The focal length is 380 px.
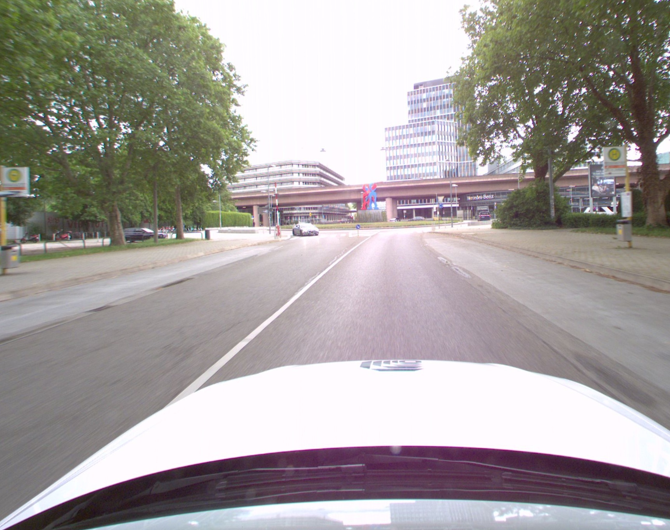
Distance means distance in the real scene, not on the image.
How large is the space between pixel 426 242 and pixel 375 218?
45353 mm

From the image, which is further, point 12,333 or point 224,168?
point 224,168

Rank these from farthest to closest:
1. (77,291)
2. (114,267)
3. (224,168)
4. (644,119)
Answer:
(224,168)
(644,119)
(114,267)
(77,291)

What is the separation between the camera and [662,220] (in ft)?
55.4

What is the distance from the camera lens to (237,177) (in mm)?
38316

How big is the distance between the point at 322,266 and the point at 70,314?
6.49 m

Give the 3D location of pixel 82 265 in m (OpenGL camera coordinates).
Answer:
(-9.45, 0.09, -15.94)

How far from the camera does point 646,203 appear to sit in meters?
17.4

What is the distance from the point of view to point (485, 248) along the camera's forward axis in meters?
16.8

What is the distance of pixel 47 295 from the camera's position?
10825 mm

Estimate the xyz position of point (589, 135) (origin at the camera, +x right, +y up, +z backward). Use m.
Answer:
(16.47, 8.15, -21.53)

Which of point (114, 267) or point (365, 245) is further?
point (365, 245)

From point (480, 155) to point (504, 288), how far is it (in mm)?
32788

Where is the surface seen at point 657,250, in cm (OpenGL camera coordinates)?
(985, 39, -1028)

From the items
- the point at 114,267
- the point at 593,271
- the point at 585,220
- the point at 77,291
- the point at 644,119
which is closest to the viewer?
the point at 593,271

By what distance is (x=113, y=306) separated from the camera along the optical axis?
8.85m

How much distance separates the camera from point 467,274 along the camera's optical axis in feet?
32.2

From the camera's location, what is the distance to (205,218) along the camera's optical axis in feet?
267

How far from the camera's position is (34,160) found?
25583mm

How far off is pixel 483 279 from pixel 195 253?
1578cm

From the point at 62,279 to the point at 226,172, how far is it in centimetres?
2727

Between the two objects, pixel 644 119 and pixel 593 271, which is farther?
pixel 644 119

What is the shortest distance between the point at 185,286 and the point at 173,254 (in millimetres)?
10461
